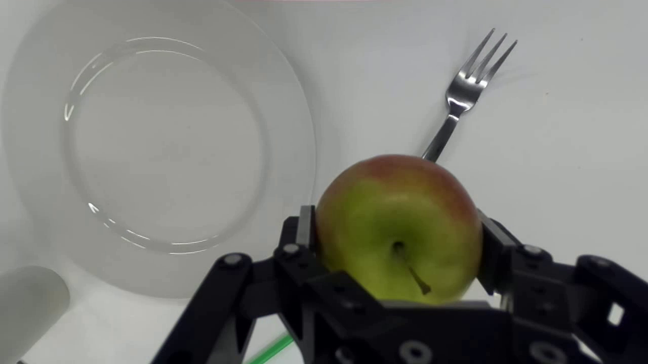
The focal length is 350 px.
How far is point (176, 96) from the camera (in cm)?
28.2
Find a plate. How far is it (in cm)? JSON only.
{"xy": [158, 135], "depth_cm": 29.0}
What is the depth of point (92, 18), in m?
0.26
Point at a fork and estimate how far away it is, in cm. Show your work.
Position in the image: (469, 84)
Endpoints: (449, 85), (475, 103)
Apparent span = sqrt((475 - 449)^2 + (103 - 85)^2) = 32 px
Physical span: about 2.4 cm
Depth = focal length * physical span / apparent span = 350 * 2.4 / 32 = 26.2 cm
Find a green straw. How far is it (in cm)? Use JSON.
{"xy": [271, 350], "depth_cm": 33.7}
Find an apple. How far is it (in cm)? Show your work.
Position in the image: (399, 225)
Endpoints: (316, 220), (480, 235)
Apparent span = sqrt((480 - 316)^2 + (235 - 220)^2) = 165 px
Physical span: about 6.5 cm
Depth = focal length * physical span / apparent span = 350 * 6.5 / 165 = 13.8 cm
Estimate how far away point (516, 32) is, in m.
0.26
